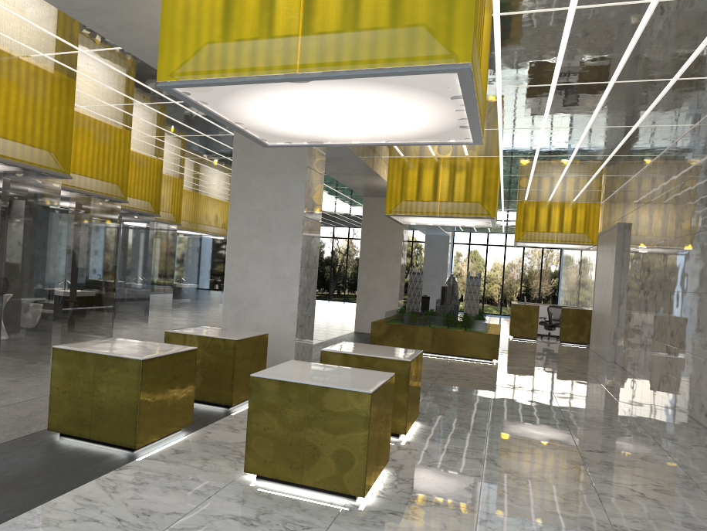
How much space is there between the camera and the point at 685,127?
52.8ft

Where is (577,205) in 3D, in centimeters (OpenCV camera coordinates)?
(898, -249, 3035)

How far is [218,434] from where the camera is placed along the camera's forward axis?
874 cm

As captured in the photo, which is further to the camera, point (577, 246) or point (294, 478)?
point (577, 246)

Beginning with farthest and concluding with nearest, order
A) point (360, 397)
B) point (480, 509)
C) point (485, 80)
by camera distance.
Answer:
point (485, 80) → point (480, 509) → point (360, 397)

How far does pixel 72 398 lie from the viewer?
7.45 meters

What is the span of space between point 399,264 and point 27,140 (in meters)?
17.3

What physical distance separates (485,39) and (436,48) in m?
2.16

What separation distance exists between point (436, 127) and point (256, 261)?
593 cm

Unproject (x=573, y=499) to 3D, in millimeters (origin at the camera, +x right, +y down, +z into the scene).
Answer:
(2326, 2571, 7991)

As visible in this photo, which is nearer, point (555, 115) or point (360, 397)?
point (360, 397)

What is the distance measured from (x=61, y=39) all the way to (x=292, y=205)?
17.5ft

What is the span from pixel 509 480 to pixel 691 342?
319 inches

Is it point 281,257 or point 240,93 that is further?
point 281,257

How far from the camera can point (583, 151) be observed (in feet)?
63.0

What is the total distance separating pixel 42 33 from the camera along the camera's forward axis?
394 inches

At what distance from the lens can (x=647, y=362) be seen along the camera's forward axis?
62.0 ft

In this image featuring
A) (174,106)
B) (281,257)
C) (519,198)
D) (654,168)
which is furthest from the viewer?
(519,198)

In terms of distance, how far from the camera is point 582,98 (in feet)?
45.4

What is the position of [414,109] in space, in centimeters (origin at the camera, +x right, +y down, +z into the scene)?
(63, -171, 760)

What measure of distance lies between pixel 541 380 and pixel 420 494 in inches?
432

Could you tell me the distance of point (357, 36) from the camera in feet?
20.5

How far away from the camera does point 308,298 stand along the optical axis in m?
13.9
